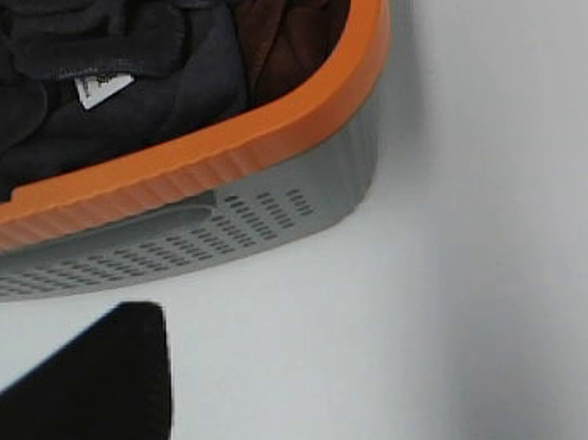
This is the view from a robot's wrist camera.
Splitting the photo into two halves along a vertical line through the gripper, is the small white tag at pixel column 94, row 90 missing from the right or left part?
right
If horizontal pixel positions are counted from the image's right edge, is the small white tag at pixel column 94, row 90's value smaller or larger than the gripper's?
larger
